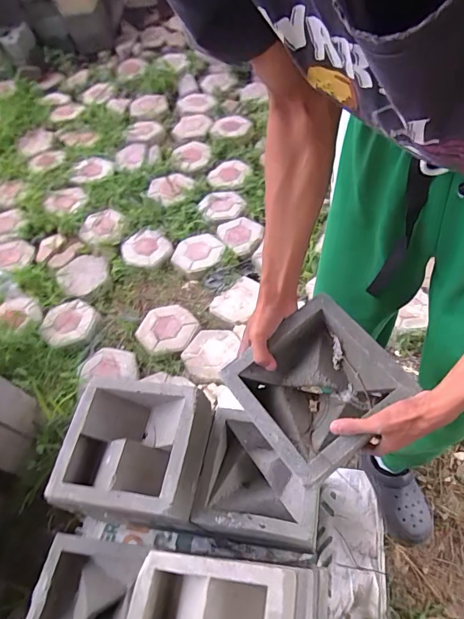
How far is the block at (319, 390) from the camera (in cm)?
56.2
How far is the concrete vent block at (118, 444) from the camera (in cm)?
66.2
